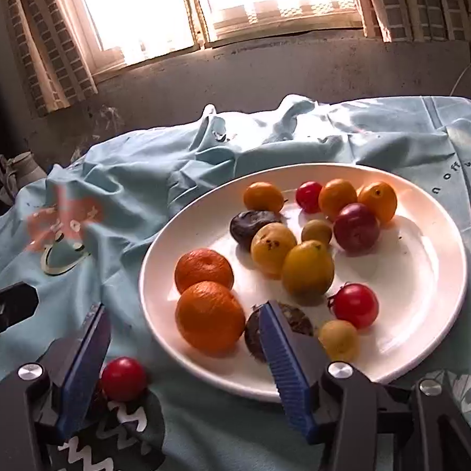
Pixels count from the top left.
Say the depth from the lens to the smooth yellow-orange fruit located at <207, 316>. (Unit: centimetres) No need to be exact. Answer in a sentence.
From where the picture was taken, the smooth yellow-orange fruit located at <207, 316> is about 19 cm away.
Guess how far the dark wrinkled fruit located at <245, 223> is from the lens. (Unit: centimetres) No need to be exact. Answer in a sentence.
From the viewpoint of this photo, the dark wrinkled fruit located at <245, 223> is 28 cm away.
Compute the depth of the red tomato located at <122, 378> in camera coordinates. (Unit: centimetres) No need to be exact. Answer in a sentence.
In this image, the depth of the red tomato located at <122, 378> is roughly 19 cm.
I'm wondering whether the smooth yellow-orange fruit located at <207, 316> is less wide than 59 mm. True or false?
true
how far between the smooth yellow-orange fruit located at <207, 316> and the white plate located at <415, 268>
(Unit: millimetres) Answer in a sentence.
A string stretched from the smooth yellow-orange fruit located at <207, 316> to the white plate located at <415, 268> would measure 163 mm.
